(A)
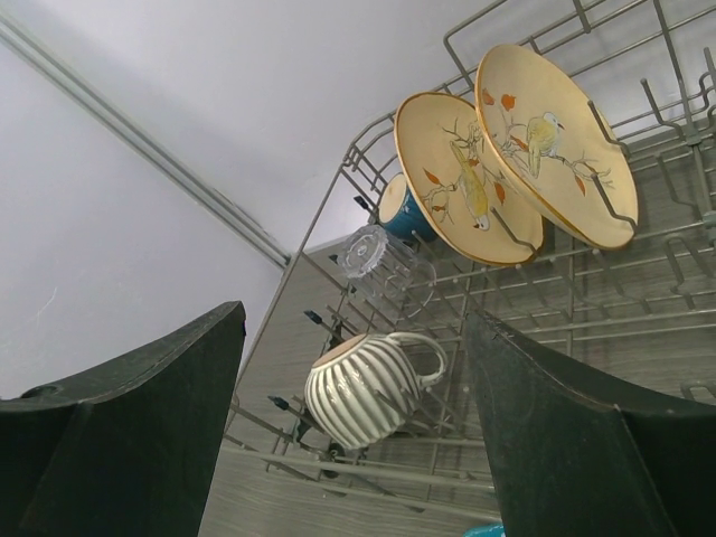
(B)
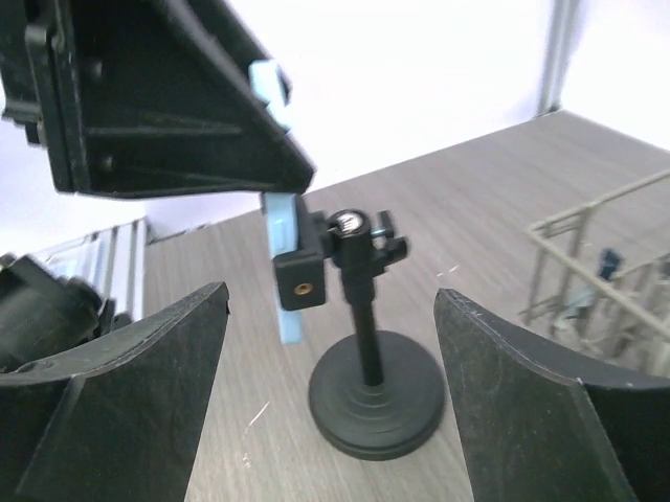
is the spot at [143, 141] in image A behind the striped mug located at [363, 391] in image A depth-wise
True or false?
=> True
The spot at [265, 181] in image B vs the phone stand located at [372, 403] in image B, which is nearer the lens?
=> spot at [265, 181] in image B
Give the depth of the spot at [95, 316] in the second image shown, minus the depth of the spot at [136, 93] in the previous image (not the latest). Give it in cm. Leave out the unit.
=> -38.4
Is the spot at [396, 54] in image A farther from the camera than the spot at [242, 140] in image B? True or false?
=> True
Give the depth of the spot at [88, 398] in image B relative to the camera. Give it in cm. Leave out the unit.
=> 6.8
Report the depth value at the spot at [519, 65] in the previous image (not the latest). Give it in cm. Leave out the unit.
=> 39.3
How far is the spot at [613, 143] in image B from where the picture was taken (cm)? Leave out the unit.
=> 57.5
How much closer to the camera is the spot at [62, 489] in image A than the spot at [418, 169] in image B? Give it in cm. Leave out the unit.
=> 54.4
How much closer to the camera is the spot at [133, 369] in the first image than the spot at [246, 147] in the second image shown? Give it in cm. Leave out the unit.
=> 5.7
